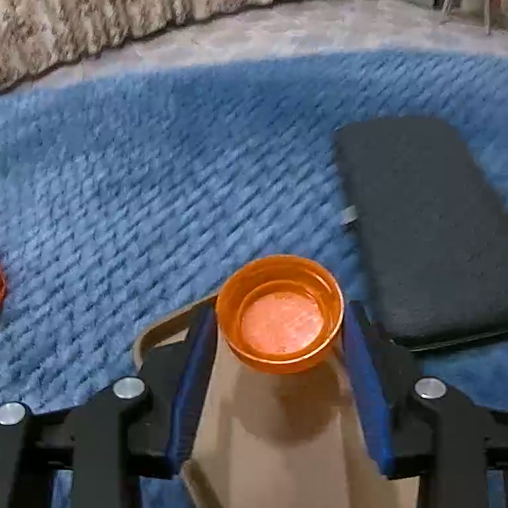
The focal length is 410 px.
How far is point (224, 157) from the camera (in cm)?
25.6
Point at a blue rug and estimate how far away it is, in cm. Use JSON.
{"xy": [127, 193], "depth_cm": 24.1}
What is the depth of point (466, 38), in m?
1.84
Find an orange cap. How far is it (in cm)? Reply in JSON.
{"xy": [281, 307], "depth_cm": 12.2}
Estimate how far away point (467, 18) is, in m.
2.12
